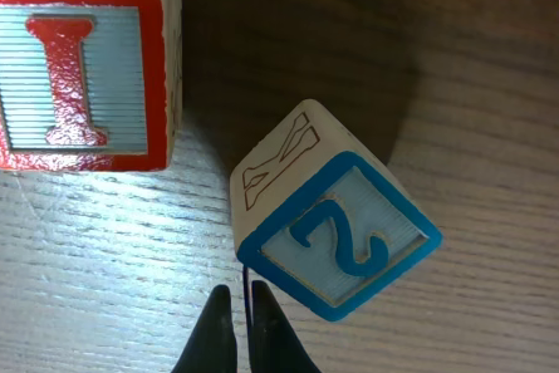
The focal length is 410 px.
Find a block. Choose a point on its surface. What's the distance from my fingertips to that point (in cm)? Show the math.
Where the fingertips would meet: pixel (230, 320), depth ≈ 9.5 cm
Block: pixel (333, 230), depth ≈ 7.6 cm
Ahead = object depth - fingertip depth = 7.6 - 9.5 = -1.9 cm
Right of the fingertips ≈ 1.9 cm
Down from the fingertips ≈ -2.4 cm
Straight-line distance = √(ahead² + right² + down²) = √((-1.9)² + 1.9² + (-2.4)²) = 3.6 cm
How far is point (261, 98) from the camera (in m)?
0.094
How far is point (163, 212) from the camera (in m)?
0.106
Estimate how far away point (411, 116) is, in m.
0.097
